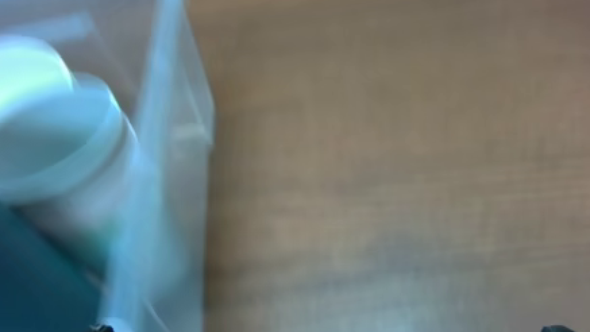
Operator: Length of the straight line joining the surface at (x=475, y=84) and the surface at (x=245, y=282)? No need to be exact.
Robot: I'd say 27 centimeters.
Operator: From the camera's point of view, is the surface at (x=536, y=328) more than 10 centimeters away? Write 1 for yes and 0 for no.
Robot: 1
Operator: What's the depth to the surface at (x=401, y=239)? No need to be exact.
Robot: I'd estimate 31 centimeters.
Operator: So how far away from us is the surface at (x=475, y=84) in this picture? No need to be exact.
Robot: Roughly 40 centimeters.
